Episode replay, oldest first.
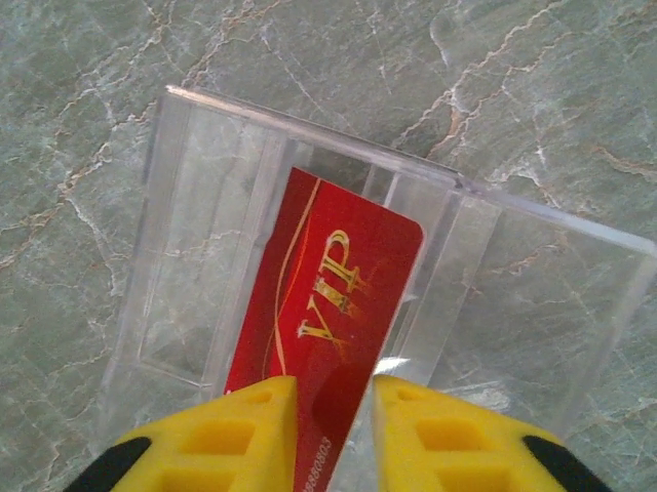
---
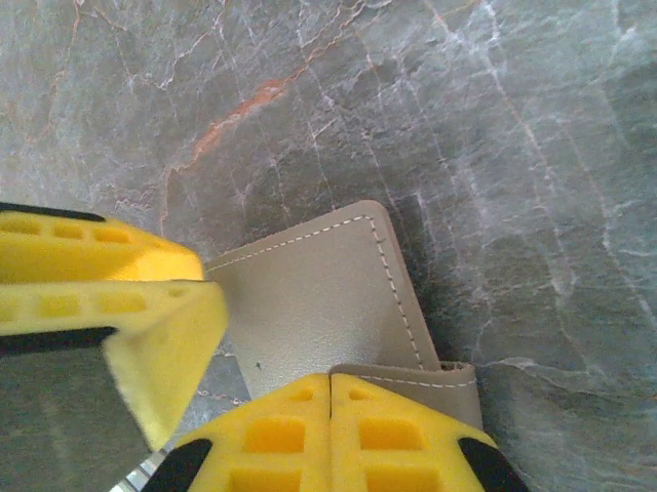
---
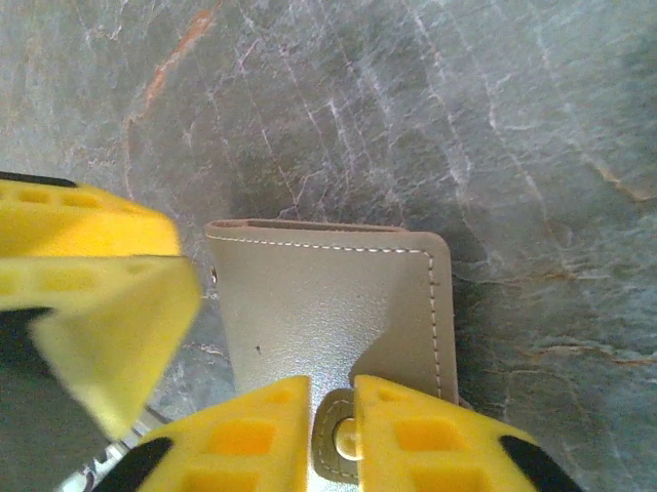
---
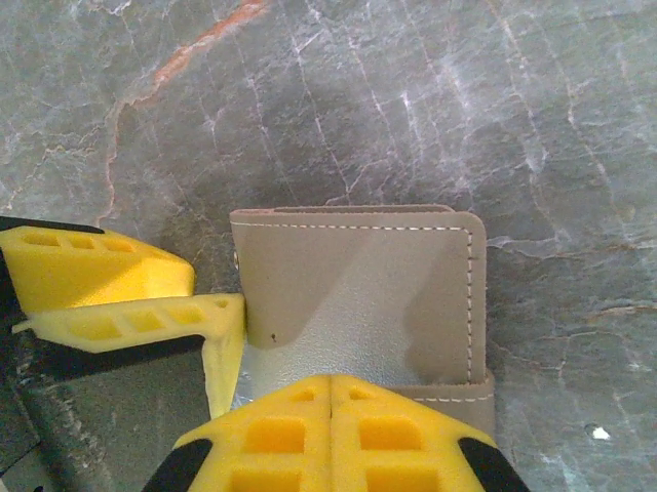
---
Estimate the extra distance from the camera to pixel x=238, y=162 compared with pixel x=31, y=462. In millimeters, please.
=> 55
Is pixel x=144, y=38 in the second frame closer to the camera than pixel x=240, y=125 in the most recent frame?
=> nope
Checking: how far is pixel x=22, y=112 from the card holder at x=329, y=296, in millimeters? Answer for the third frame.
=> 273
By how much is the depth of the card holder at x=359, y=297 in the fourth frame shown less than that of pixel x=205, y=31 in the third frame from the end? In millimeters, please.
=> 30
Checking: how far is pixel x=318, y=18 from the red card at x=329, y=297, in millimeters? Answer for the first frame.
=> 88
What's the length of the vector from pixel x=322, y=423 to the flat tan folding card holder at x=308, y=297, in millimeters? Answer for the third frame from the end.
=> 43
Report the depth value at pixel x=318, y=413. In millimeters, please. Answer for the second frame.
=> 72
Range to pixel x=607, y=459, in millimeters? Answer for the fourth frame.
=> 104
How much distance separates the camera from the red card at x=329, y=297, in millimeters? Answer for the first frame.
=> 93
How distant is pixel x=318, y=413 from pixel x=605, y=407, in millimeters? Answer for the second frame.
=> 61
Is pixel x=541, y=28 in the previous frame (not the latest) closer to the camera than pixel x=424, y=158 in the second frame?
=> yep
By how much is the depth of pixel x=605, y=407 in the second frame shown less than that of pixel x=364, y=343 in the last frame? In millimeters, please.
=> 21
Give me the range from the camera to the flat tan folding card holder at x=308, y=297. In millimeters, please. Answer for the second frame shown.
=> 107
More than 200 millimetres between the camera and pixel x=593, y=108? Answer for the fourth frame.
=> nope
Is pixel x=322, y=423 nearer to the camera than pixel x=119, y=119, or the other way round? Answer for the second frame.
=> pixel x=322, y=423
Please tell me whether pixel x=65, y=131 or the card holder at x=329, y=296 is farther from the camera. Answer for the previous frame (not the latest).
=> pixel x=65, y=131
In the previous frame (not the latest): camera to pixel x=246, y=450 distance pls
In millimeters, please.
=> 73
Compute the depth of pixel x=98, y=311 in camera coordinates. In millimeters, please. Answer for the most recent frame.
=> 98
